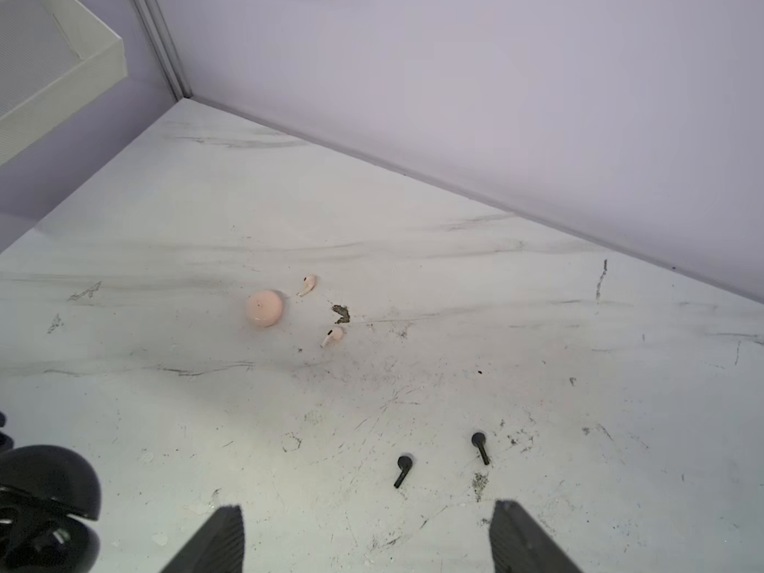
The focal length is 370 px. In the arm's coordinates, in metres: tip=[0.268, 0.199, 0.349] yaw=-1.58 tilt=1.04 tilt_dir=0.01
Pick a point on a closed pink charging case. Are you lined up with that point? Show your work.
Closed pink charging case: pixel (263, 309)
Going straight down, the gripper lands at: (376, 557)
Offset right in the image ≈ -0.145 m
Offset up in the image ≈ 0.262 m
Image right, in the arm's axes = (cos(yaw), sin(yaw)) = (cos(-1.58), sin(-1.58)) = (-0.009, -1.000)
Image up, in the arm's axes = (-sin(yaw), cos(yaw)) = (1.000, -0.009)
Move = offset right × image right + offset up × image up = -0.145 × (-0.009, -1.000) + 0.262 × (1.000, -0.009) = (0.263, 0.143) m
Goal = tip + move = (0.268, 0.199) + (0.263, 0.143) = (0.531, 0.342) m
Distance to move = √(0.263² + 0.143²) = 0.299 m
Lined up (within 0.02 m)? 0.299 ≥ 0.02, so no
